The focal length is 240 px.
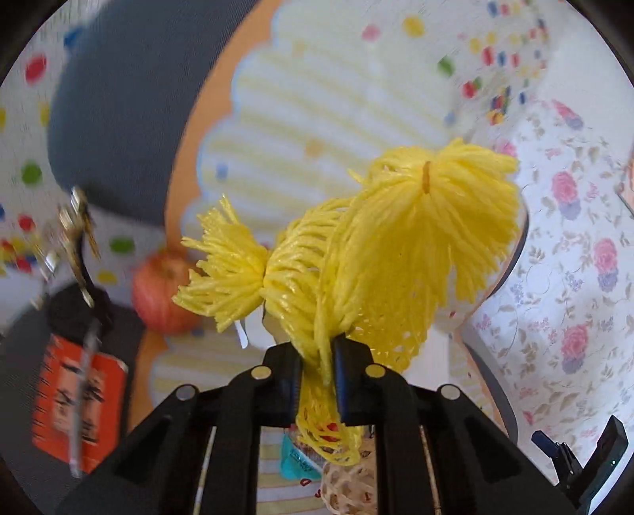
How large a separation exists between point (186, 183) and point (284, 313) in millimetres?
146

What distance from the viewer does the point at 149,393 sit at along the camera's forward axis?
0.152 m

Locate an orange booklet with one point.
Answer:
(107, 410)

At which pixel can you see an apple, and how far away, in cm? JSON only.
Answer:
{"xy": [163, 293], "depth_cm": 18.3}

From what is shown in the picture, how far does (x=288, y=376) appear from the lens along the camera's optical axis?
78mm

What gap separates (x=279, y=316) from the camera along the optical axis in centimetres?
10.6

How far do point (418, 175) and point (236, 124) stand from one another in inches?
5.62

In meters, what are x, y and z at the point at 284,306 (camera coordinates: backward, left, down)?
(-0.107, 0.014, 0.017)

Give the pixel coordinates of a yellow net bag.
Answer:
[380, 254]

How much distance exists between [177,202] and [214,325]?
13.6 cm

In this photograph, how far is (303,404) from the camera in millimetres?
103

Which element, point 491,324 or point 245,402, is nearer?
point 245,402

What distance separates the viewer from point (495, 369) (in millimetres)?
596

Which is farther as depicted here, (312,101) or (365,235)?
(312,101)

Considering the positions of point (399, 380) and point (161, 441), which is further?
point (399, 380)

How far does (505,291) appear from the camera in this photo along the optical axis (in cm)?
60.6

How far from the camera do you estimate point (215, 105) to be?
0.481 feet

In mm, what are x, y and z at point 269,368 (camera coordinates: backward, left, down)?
(-81, 17, 36)

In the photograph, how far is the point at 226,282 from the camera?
0.378 feet

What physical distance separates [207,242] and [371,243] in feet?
0.283
